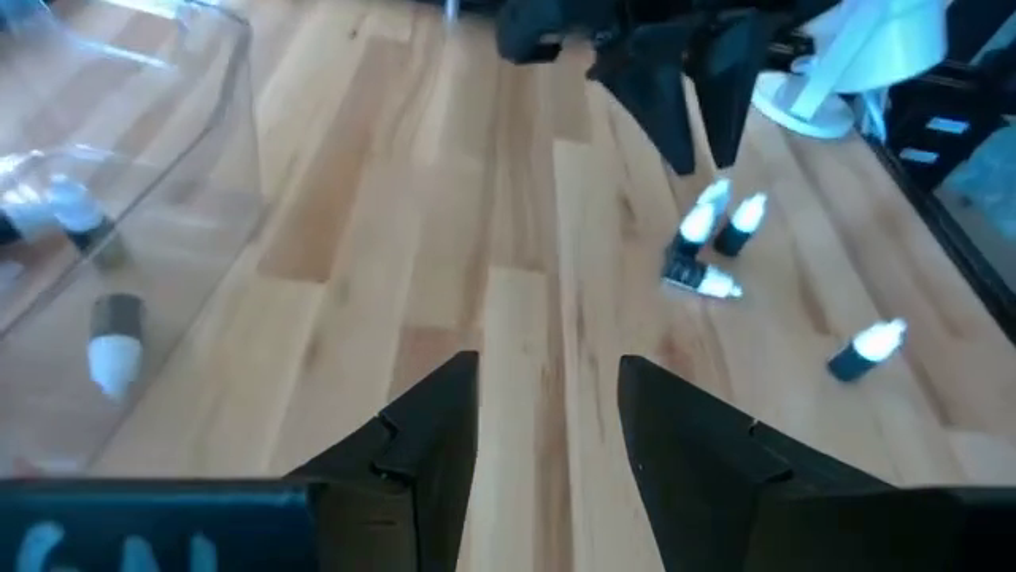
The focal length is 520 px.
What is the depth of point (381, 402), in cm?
24.4
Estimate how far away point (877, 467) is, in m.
0.268
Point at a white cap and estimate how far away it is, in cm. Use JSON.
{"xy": [877, 342], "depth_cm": 27.8}
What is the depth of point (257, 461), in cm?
21.7
